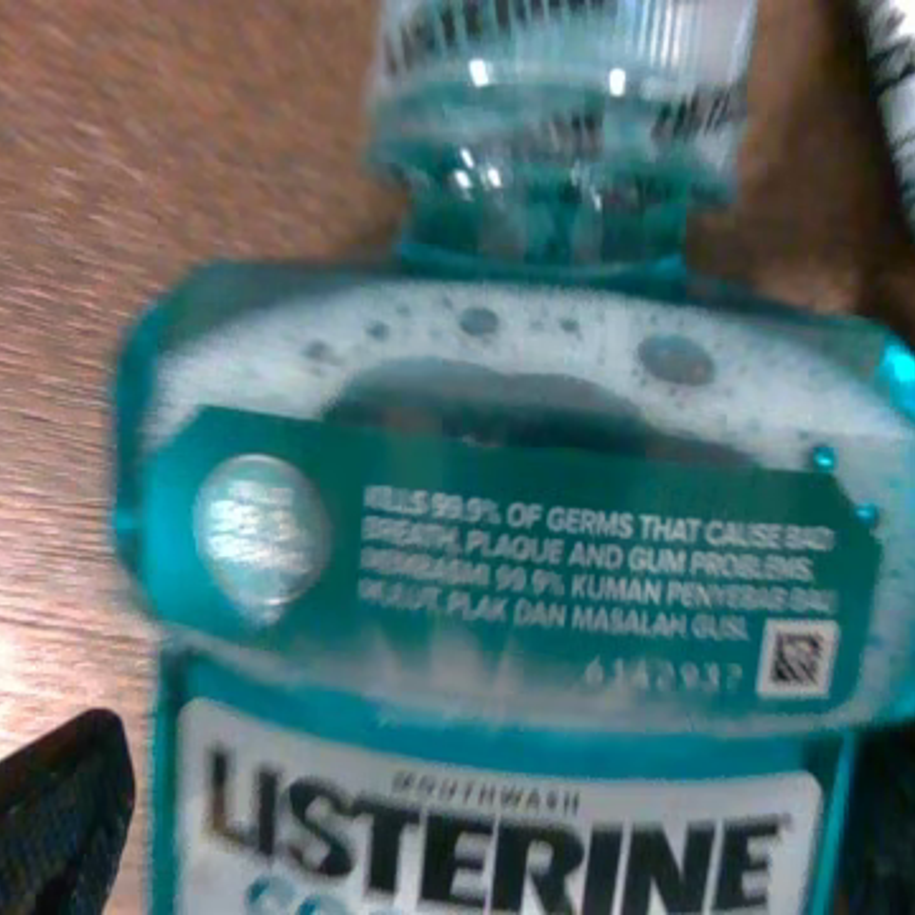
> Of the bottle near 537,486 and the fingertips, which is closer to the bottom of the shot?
The fingertips.
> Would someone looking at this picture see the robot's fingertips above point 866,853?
Yes.
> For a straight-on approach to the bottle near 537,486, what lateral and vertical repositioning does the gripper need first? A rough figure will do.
0 centimeters right, 5 centimeters up.
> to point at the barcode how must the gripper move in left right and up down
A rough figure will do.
2 centimeters right, 3 centimeters up.
